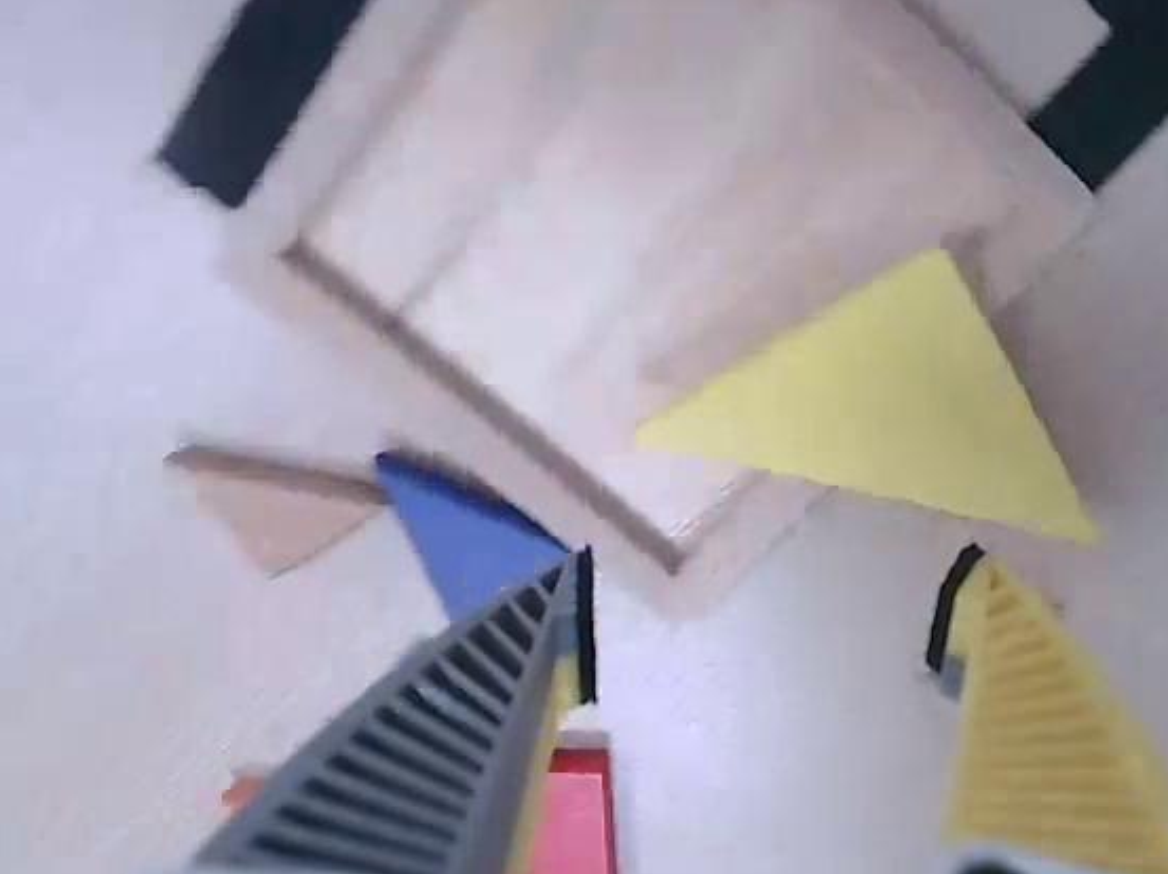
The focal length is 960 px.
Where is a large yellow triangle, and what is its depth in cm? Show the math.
Location: (881, 400)
Endpoints: (862, 493), (915, 256)
Span in the image = √((915 − 862)² + (493 − 256)²) = 243 px
Actual span ≈ 4.8 cm
Depth = focal length × actual span ÷ span in the image = 960 × 4.8 ÷ 243 = 19.0 cm
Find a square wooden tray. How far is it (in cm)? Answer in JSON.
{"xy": [628, 178], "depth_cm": 18.2}
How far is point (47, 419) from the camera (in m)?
0.207
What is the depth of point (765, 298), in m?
0.190
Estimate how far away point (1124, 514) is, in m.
0.207
